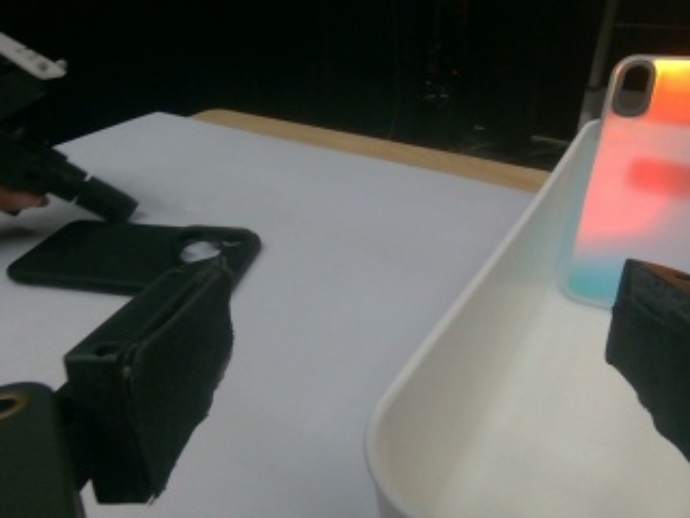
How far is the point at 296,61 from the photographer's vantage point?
148.5cm

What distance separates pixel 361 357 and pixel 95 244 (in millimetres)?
227

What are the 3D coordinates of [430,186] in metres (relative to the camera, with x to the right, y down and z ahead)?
(0.079, -0.067, 0.429)

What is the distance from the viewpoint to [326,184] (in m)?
0.44

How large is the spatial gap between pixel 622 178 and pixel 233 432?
252mm

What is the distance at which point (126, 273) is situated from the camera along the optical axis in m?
0.33

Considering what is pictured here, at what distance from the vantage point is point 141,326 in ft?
0.24

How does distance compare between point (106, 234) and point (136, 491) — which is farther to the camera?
point (106, 234)

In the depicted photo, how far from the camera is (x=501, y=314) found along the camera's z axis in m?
0.19

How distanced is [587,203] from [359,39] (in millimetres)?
1347

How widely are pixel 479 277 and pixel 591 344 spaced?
13.8 cm

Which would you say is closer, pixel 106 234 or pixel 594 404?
pixel 594 404

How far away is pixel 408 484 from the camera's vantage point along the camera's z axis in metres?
0.15

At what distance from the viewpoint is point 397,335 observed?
272 millimetres

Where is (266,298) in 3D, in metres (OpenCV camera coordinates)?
(-0.051, 0.026, 0.308)

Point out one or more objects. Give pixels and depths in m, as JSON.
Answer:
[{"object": "orange-to-teal case", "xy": [669, 171], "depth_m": 0.251}]

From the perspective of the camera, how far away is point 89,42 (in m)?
1.20

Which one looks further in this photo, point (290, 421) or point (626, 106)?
point (626, 106)
